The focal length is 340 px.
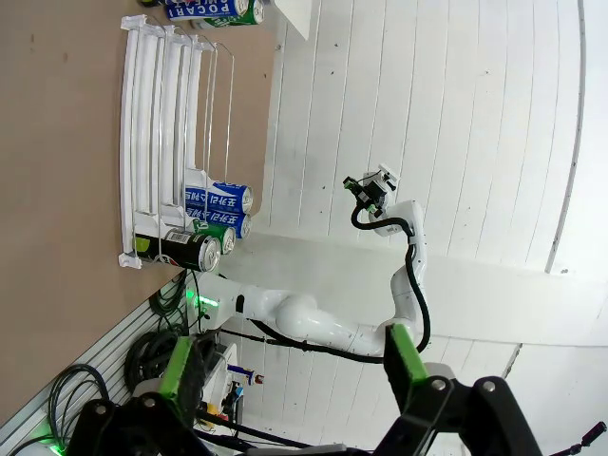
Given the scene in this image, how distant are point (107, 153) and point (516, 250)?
223.5 centimetres

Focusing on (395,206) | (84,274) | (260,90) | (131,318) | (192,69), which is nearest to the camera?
(84,274)

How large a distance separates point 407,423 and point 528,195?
7.233 feet

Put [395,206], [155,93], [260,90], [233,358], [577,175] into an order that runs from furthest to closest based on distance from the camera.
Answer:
[577,175], [233,358], [395,206], [260,90], [155,93]

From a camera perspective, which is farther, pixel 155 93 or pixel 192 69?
pixel 192 69

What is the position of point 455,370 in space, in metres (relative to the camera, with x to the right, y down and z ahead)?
(1.126, 1.014, 2.206)

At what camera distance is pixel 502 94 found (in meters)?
1.668

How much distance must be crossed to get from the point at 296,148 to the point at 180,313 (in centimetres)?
133.0

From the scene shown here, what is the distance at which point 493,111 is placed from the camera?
171.4 cm

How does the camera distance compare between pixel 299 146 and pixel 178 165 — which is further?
pixel 299 146

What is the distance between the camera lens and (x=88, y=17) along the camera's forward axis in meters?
0.312

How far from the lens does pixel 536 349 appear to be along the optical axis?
2031mm

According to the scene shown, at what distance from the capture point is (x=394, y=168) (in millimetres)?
1953

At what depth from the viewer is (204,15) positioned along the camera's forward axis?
1.518 ft

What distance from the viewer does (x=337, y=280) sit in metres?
2.175

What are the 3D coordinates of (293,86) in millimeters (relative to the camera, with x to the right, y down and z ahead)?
(-51, -862, 1934)

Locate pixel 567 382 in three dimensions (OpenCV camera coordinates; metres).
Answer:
(2.218, 1.259, 2.045)

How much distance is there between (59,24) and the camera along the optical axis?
273 millimetres

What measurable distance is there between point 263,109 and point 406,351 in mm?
991

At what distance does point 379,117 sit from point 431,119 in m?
0.307

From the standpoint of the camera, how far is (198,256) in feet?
1.564

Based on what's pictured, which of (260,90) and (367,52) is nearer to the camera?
(260,90)

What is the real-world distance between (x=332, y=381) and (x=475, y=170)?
1.834 metres
